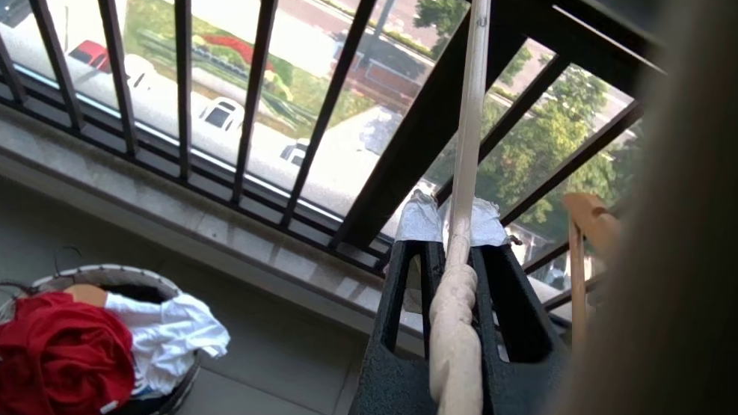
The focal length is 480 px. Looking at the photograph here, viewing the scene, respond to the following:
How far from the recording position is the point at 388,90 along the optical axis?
33.49 inches

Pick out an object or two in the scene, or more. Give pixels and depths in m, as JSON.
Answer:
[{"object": "garment", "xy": [52, 358], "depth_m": 0.885}]

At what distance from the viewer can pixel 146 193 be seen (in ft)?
3.977

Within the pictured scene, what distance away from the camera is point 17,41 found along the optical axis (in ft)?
3.559

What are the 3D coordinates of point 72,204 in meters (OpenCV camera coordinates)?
(-0.769, -0.006, 1.331)

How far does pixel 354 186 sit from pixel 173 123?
425 mm

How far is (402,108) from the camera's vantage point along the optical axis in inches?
34.67

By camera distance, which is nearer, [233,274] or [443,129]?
[443,129]

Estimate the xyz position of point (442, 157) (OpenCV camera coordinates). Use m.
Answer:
(0.140, -0.093, 0.915)

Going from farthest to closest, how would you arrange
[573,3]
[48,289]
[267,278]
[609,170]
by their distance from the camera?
[267,278]
[48,289]
[609,170]
[573,3]

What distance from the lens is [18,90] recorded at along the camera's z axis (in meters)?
1.160

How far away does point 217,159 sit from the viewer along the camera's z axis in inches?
47.10

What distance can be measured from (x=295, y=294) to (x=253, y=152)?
0.412 metres

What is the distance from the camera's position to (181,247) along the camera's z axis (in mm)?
1315

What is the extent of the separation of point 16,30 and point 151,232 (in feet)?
1.670

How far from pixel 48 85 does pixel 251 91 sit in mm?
602

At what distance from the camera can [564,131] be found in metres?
0.744

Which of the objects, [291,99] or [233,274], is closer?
[291,99]
